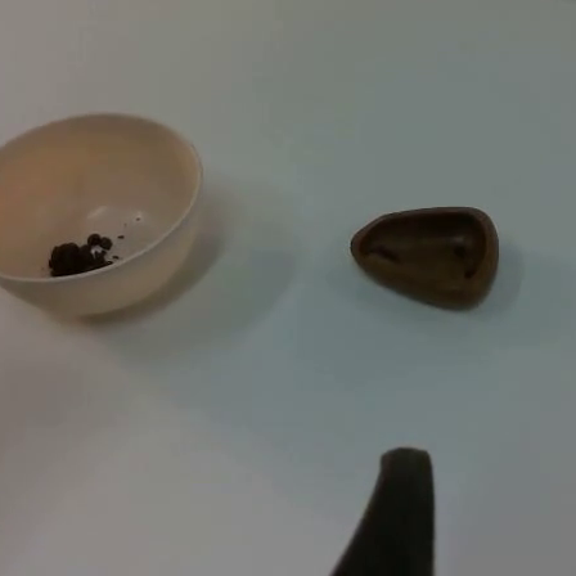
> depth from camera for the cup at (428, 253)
52.0 cm
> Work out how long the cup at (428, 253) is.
9.2 cm
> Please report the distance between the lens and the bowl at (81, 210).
54.4 cm
